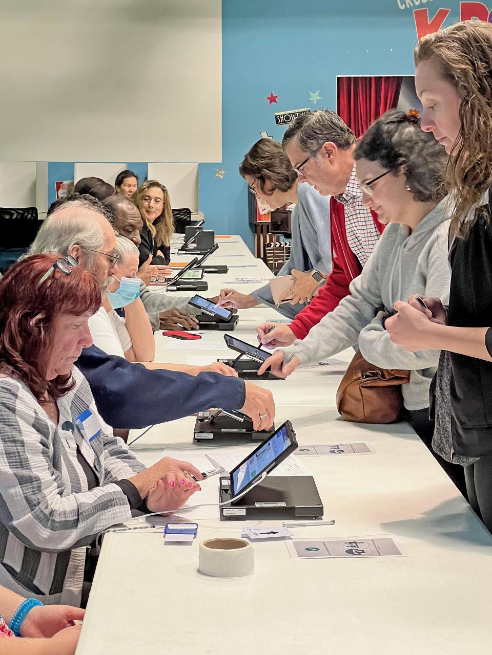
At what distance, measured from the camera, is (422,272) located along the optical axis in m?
2.10

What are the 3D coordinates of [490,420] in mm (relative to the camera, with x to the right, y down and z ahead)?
(445, 171, 1433)

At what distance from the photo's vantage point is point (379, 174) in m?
2.11

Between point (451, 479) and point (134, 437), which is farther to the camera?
point (134, 437)

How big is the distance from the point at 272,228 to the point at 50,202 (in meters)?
2.61

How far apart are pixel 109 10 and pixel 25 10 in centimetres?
90

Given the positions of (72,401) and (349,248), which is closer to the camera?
(72,401)

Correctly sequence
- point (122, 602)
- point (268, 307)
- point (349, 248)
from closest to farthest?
point (122, 602) < point (349, 248) < point (268, 307)

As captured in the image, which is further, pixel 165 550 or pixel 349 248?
pixel 349 248

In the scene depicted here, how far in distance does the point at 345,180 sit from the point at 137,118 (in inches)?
250

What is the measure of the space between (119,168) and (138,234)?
523cm

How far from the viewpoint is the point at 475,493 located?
157 centimetres

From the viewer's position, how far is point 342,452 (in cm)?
199

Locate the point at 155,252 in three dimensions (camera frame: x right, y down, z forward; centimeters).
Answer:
(-73, -61, 638)

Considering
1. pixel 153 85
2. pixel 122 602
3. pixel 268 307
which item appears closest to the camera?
pixel 122 602

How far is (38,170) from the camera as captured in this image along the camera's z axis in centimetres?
902

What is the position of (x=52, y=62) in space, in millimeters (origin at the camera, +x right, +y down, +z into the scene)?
(-2143, -2931, 8680)

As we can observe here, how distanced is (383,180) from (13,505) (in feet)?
4.20

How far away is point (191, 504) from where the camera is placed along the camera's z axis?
164 centimetres

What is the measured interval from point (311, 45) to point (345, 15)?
1.70 feet

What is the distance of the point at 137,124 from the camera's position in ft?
29.5

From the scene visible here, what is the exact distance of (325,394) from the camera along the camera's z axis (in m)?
2.59

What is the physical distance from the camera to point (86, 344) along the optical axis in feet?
5.21
